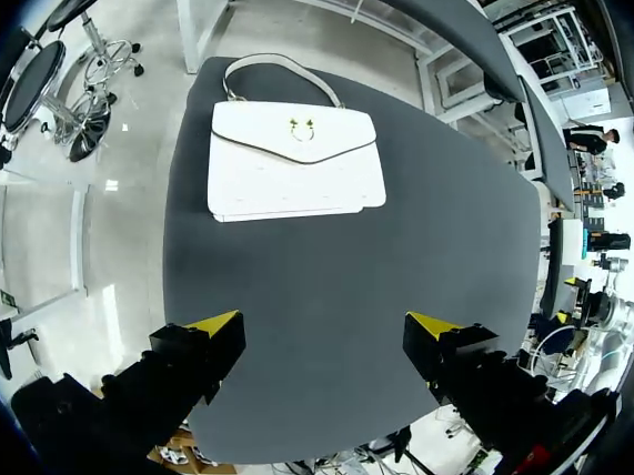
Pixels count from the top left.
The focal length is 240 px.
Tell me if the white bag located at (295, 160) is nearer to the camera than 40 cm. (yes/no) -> Yes.
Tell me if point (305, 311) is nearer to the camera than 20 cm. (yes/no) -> No.
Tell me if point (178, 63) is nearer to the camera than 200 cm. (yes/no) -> Yes.
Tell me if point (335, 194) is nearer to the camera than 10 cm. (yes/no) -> No.
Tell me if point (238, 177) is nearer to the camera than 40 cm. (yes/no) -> Yes.
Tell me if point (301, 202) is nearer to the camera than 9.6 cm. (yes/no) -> No.
